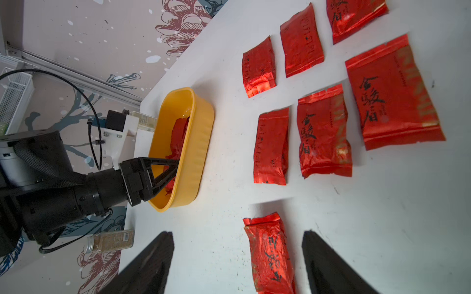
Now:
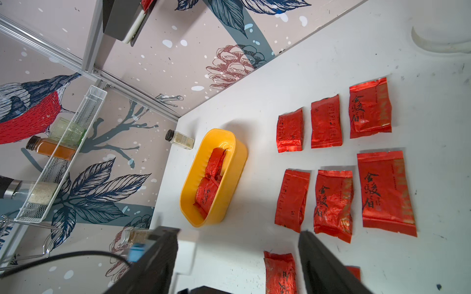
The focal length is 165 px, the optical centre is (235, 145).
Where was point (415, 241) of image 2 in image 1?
[443, 146]
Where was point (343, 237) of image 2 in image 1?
[341, 171]
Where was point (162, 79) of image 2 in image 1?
[107, 54]
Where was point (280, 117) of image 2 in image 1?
[244, 54]
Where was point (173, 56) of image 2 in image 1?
[109, 17]
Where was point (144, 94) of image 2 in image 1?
[91, 78]
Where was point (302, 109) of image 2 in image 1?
[269, 38]
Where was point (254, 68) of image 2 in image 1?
[212, 18]
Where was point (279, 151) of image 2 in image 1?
[249, 95]
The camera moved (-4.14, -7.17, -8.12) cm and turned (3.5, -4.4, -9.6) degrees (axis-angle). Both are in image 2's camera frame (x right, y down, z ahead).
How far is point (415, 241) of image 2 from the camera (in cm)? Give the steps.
Same point in image 1: (443, 146)
Lens distortion: small, but non-square pixels can throw off triangulation
Estimated depth ≈ 21.0 cm
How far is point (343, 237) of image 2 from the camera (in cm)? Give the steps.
Same point in image 1: (341, 171)
Lens distortion: small, but non-square pixels can throw off triangulation
Estimated depth ≈ 24.4 cm
